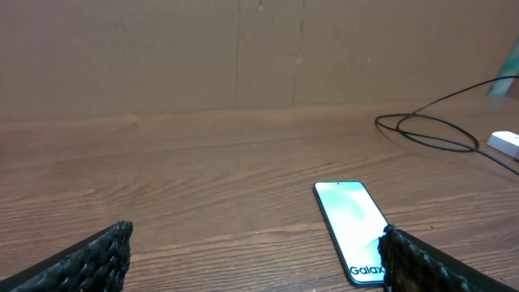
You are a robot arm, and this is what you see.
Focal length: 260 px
Question: To get my fingers lined up with the phone at 355,220, which way and how far do I move sideways? In inches, please. Number only. Count right as positive.
Answer: 4.7

Question: Give the along-axis distance from the fingertip plane to the phone at 355,220. In inches, please. Number only.
Answer: 7.2

